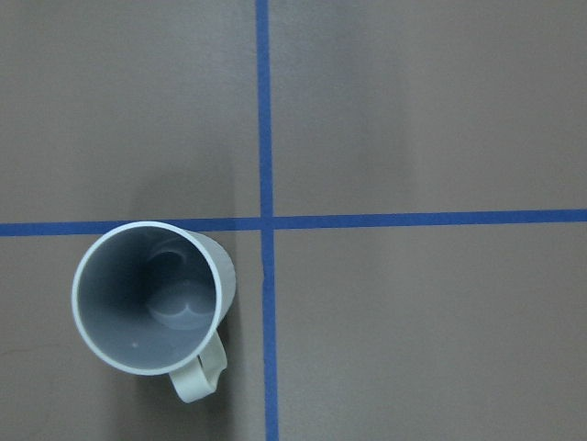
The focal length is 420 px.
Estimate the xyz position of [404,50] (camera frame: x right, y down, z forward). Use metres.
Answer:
(0.089, -0.136, 0.341)

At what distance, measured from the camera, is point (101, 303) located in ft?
0.86

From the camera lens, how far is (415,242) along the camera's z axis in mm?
335

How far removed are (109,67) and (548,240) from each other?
0.38 metres

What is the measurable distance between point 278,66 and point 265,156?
7.3 centimetres

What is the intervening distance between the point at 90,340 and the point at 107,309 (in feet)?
0.11

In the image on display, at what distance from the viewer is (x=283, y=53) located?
1.114ft

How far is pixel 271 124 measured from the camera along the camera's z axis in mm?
337

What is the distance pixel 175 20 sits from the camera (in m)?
0.34

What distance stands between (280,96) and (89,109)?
0.496ft

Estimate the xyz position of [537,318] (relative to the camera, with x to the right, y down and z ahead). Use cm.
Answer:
(19.2, 7.8, 33.4)

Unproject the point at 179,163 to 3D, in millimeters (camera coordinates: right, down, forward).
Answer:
(-91, -44, 335)

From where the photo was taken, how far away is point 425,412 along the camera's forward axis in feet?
1.08

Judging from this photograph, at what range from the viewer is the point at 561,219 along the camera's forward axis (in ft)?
1.11

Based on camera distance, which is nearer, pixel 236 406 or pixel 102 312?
pixel 102 312

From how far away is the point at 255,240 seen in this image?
0.33 m

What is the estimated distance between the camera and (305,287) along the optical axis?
1.091 ft

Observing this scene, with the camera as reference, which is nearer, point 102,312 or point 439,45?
point 102,312

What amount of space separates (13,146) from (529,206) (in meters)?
0.41

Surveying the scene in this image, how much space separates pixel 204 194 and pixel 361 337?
0.548 feet
